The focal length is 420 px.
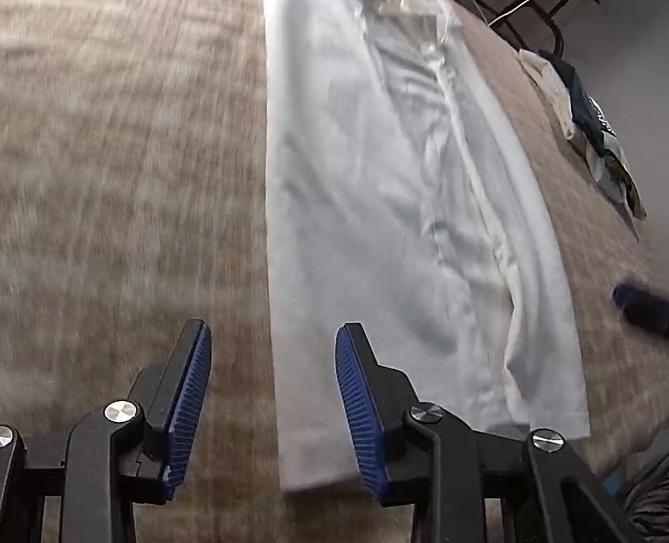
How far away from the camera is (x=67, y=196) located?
132 mm

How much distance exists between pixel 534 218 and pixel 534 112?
0.244 metres

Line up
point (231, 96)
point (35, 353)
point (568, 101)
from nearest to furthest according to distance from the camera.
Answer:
point (35, 353) < point (231, 96) < point (568, 101)

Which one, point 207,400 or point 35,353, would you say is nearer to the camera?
point 35,353

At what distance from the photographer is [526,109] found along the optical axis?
446mm

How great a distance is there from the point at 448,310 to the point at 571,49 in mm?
1663

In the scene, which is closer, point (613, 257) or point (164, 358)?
point (164, 358)

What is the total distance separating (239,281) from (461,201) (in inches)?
6.38

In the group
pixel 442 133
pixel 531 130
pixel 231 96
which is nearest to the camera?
pixel 231 96

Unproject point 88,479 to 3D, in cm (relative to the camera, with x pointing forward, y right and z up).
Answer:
(5.9, -4.2, -3.9)

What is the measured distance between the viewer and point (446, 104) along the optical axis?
30.6 centimetres

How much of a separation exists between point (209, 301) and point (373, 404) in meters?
0.080

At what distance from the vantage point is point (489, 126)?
33.4cm

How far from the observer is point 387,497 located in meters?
0.079

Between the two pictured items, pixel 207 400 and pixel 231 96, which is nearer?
pixel 207 400

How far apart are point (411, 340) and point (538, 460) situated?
0.378 ft

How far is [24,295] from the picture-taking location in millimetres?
111

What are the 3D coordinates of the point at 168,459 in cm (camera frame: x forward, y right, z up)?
(7.4, -3.2, -3.9)

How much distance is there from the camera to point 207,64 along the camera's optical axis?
195 millimetres

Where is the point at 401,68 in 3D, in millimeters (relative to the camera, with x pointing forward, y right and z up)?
(291, 56, 153)

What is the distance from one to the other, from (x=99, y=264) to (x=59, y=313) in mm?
24

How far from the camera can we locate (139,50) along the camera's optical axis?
175mm

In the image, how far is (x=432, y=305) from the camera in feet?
0.665
